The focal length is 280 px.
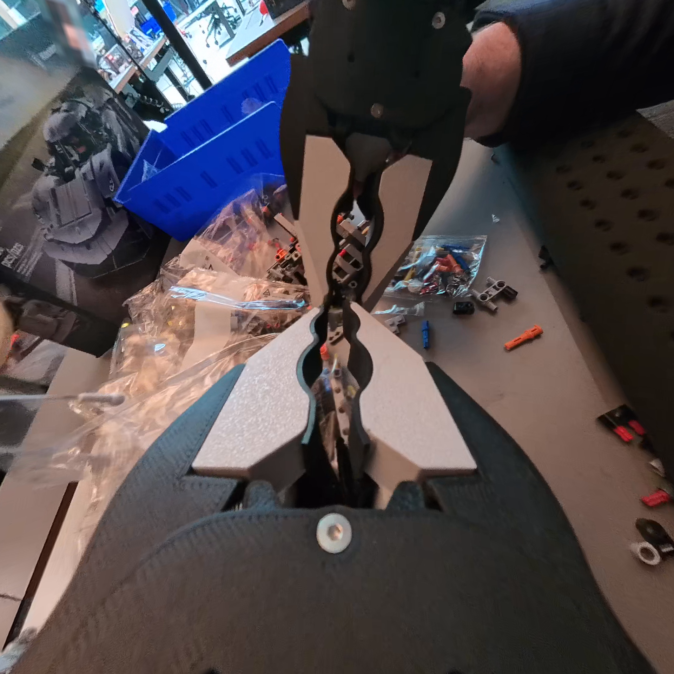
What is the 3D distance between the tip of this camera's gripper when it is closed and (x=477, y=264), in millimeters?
153

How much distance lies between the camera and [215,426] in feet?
0.24

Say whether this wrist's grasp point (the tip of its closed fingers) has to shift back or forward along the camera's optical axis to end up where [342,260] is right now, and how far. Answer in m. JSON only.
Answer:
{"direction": "forward", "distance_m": 0.127}

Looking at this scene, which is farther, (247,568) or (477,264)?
(477,264)

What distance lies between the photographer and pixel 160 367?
1.041ft

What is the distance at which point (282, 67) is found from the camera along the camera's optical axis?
17.59 inches

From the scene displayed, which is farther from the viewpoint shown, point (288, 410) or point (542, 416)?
point (542, 416)

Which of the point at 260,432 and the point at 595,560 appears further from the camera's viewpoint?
the point at 595,560

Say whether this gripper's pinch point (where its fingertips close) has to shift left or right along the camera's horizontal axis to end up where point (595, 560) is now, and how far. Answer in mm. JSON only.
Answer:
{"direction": "right", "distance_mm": 129}

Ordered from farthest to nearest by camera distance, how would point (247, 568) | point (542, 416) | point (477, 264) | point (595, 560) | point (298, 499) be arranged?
point (477, 264)
point (298, 499)
point (542, 416)
point (595, 560)
point (247, 568)

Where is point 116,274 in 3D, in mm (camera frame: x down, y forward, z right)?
(-92, 418, -326)

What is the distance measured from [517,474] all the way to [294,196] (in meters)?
0.15

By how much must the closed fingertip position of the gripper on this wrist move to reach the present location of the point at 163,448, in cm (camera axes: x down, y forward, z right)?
(4.2, -8.4, -4.2)

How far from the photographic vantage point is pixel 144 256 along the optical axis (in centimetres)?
46.6

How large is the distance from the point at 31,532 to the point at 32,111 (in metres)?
0.51

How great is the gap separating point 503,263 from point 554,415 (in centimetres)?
12.3

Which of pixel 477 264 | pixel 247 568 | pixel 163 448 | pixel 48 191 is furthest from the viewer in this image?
pixel 48 191

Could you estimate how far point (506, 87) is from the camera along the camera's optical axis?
210mm

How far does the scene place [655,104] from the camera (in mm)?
231

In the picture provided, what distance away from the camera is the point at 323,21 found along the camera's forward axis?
125 mm

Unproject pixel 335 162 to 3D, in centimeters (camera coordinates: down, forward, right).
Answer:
(-9.0, 14.5, -0.1)

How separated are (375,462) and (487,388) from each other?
0.519 feet

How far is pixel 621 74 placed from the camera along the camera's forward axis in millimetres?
208

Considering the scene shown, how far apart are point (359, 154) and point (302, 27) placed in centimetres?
155.0

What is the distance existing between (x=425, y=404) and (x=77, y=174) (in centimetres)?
55.5

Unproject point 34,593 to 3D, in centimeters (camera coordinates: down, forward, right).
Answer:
(25.2, 27.7, -29.7)

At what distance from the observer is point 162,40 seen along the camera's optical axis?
96.48 inches
